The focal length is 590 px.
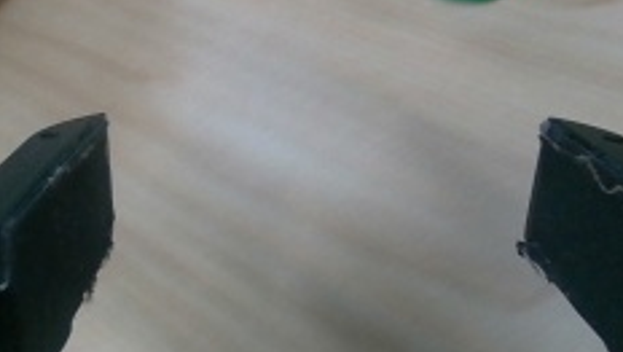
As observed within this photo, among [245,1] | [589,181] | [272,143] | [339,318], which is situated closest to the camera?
[589,181]

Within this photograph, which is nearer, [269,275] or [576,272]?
[576,272]

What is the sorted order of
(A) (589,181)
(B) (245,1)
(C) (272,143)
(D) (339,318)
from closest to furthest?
(A) (589,181), (D) (339,318), (C) (272,143), (B) (245,1)

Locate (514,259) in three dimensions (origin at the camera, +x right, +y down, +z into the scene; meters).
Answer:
(0.052, 0.021, 0.158)

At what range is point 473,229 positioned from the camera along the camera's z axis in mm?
161

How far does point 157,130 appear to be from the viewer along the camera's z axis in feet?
0.580

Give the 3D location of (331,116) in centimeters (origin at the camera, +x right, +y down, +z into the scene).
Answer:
(0.6, -1.8, 17.7)

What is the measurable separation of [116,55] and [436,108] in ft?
0.344

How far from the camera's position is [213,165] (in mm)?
171

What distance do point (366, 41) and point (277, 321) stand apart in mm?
91

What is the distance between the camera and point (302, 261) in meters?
0.160

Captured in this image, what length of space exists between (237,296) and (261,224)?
0.068 ft

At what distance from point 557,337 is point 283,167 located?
8.2 cm

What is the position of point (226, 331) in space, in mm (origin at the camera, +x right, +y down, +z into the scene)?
(-22, 40, 153)

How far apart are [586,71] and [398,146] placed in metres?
0.062

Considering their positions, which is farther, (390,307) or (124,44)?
(124,44)

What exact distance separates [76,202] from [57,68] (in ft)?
0.407

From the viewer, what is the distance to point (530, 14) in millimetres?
188

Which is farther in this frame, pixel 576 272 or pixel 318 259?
pixel 318 259

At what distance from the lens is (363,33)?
188 mm

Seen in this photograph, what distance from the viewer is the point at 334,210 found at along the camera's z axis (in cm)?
16.5

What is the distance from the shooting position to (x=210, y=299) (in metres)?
0.156

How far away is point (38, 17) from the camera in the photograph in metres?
0.197
